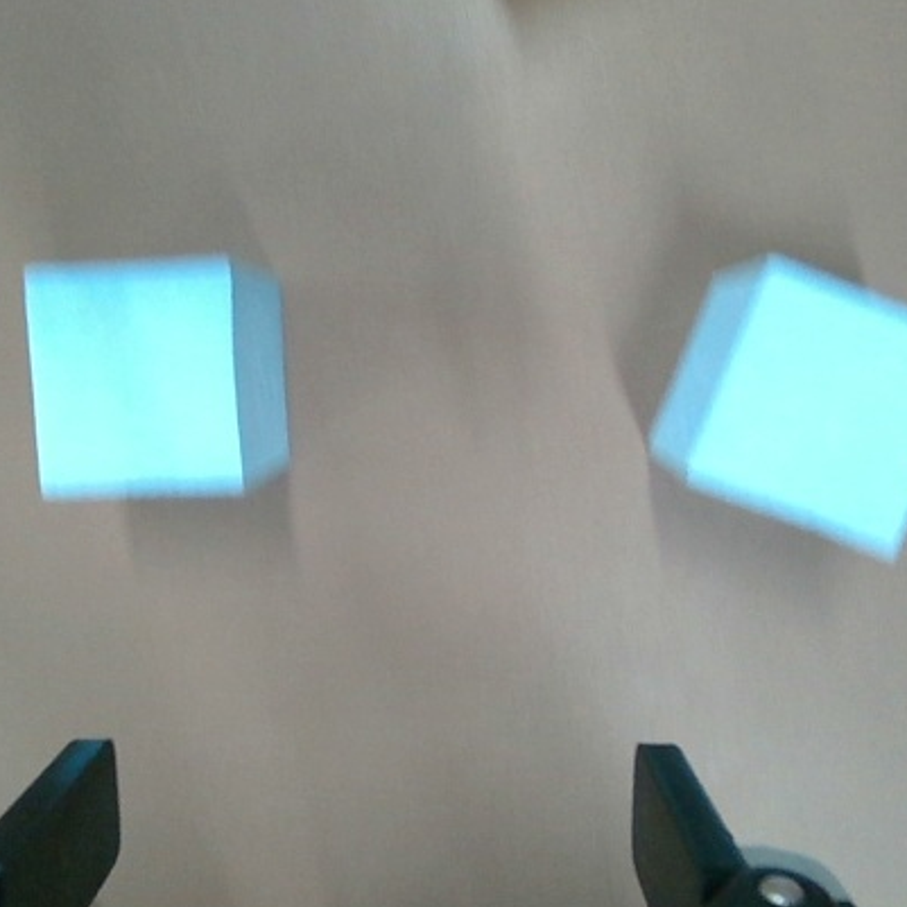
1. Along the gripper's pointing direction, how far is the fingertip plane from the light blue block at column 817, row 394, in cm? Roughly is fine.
7
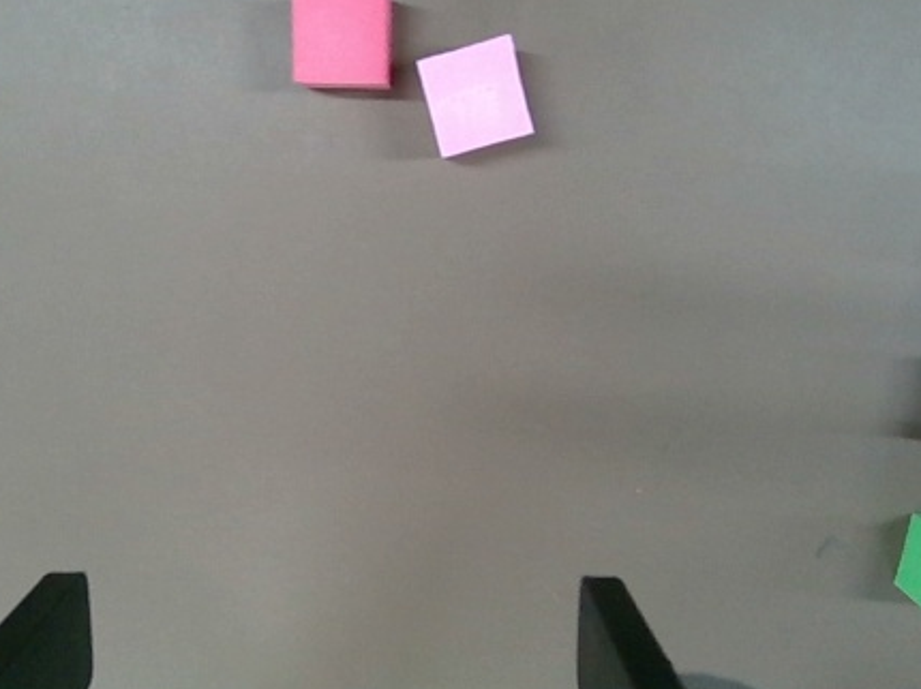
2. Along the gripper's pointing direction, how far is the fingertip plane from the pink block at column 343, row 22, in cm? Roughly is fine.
37
